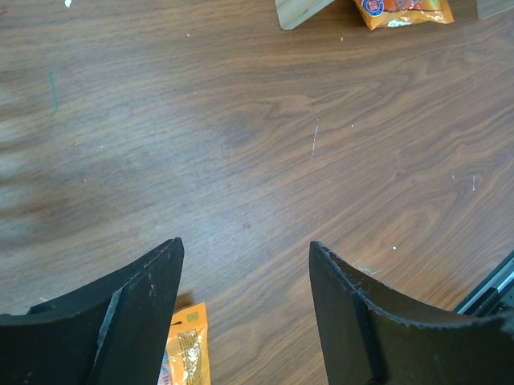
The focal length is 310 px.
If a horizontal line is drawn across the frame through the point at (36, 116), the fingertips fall below it.
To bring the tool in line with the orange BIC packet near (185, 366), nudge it left.
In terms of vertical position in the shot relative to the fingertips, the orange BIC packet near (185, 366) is further down.
